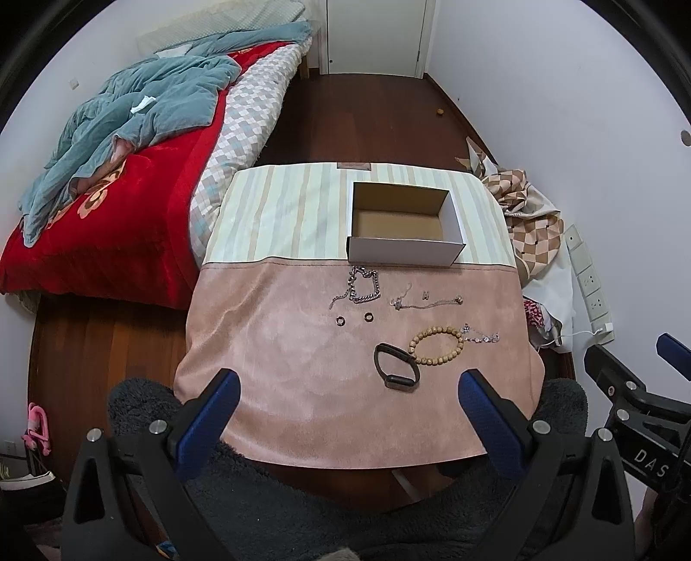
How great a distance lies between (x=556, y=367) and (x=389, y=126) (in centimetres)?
150.3

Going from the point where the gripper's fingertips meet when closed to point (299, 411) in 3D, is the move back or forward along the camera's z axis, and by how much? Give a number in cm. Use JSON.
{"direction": "forward", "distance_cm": 20.0}

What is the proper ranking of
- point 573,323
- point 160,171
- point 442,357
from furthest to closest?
point 573,323 > point 160,171 > point 442,357

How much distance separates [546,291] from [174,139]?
1.225 m

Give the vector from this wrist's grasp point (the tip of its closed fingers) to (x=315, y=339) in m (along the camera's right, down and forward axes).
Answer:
(-0.046, 0.032, 0.244)

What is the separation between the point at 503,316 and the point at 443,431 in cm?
21.5

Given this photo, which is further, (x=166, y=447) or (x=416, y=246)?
(x=416, y=246)

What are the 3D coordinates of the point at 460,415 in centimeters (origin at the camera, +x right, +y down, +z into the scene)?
(16.2, 17.7, 33.1)

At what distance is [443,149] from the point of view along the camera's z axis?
4.128 feet

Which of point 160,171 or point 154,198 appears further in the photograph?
point 160,171

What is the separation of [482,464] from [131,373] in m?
1.109

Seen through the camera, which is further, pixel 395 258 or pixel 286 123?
pixel 286 123

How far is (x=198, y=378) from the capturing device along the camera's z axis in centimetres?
33.0

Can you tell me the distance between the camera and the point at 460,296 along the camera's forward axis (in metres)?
0.408

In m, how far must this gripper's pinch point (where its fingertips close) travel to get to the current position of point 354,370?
0.239

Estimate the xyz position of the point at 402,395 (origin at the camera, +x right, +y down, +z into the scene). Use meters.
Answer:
(0.075, 0.142, 0.344)

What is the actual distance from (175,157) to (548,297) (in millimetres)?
1133

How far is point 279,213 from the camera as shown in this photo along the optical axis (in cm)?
46.5

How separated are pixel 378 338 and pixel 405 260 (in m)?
0.133

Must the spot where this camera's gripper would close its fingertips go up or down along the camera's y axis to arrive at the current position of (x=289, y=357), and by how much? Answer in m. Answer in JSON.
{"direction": "down", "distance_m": 0.057}

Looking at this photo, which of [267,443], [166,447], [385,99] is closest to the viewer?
[166,447]

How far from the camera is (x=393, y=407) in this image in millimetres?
337

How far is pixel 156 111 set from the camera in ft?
1.587

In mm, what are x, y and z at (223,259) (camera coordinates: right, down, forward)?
(-218, -59, 424)

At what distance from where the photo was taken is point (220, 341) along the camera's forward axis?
35.9 cm

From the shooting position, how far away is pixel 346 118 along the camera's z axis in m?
1.361

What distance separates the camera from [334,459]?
30.3 cm
